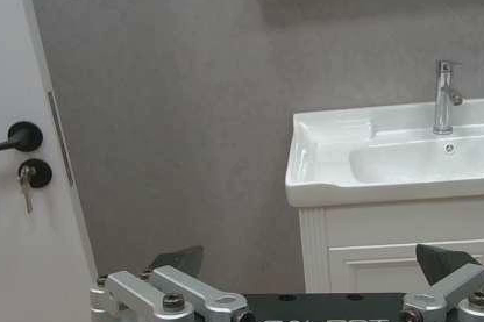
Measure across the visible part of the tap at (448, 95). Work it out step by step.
Actual span ≈ 19.7 cm
Edges: (446, 134), (450, 60)
Span in pixels = sqrt((450 - 446)^2 + (134 - 60)^2) = 74 px
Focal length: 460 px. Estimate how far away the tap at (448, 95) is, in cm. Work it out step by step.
Depth = focal length * actual span / span in pixels = 460 * 19.7 / 74 = 122.5 cm
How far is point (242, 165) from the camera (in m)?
1.361
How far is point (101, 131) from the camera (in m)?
1.354
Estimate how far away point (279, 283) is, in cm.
147.7
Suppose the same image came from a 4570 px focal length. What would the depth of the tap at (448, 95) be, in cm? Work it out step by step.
Depth = focal length * actual span / span in pixels = 4570 * 19.7 / 74 = 1216.6 cm
